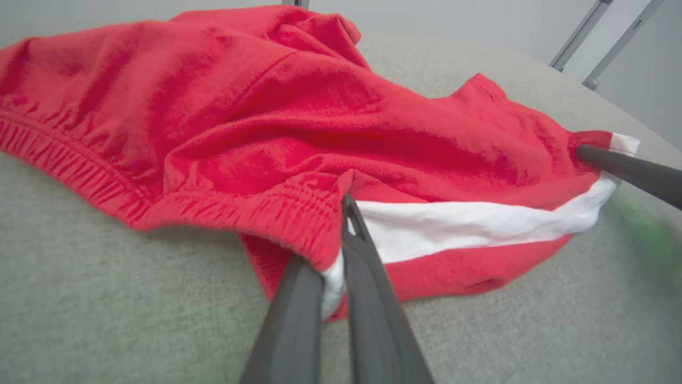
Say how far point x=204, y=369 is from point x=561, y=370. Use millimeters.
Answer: 151 millimeters.
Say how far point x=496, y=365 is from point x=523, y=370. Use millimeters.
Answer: 14 millimeters.
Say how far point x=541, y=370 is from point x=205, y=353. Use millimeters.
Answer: 140 millimeters.
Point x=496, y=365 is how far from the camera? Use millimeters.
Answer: 108 millimeters.
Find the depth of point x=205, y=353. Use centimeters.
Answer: 9 centimeters.
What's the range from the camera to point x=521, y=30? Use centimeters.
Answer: 83 centimeters.
